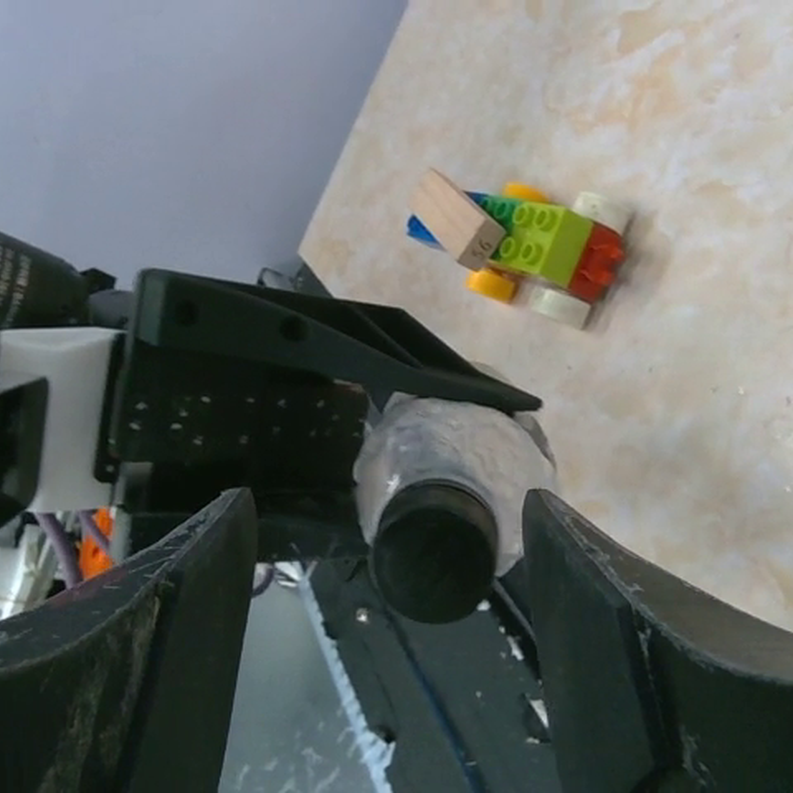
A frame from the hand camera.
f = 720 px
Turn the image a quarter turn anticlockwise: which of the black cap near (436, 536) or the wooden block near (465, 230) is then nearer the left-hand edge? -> the wooden block
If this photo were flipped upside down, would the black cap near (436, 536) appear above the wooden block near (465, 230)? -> yes
